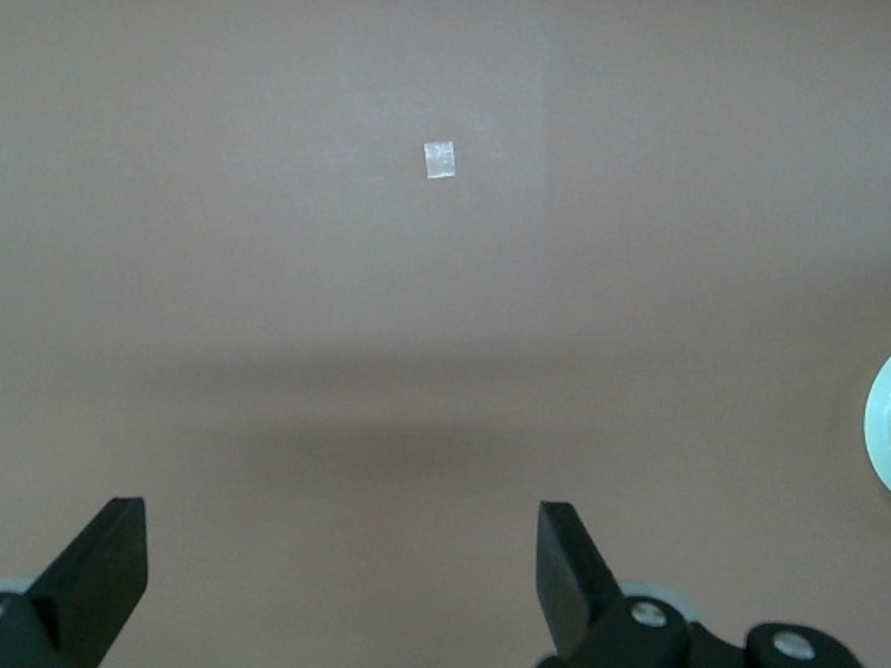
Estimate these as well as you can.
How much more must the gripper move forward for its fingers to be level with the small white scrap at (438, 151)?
41.2 cm.

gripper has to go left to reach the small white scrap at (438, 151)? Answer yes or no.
No.

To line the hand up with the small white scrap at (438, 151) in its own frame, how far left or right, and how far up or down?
Right by 5.5 cm, up by 12.4 cm.

